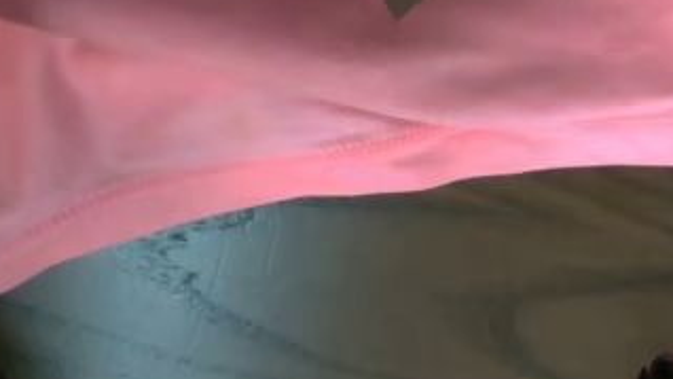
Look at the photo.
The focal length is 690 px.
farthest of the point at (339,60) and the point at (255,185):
the point at (255,185)
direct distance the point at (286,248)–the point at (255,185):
3.0 centimeters
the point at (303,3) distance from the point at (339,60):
1.4 centimeters
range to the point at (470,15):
15.7 centimeters
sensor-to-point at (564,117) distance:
17.0 centimeters
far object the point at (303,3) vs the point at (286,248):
the point at (286,248)
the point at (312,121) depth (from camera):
16.1 centimeters
